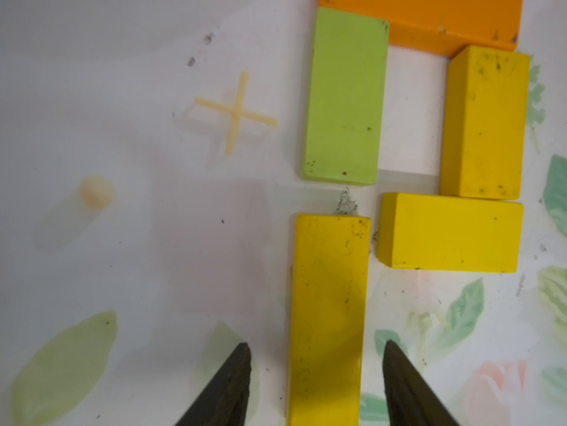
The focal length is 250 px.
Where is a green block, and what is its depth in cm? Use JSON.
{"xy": [350, 42], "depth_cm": 9.8}
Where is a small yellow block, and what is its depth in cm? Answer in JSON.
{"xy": [437, 231], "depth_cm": 10.7}
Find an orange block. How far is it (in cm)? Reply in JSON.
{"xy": [437, 26], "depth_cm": 10.3}
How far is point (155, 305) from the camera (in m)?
0.105
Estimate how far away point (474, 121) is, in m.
0.107
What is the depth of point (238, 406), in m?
0.082
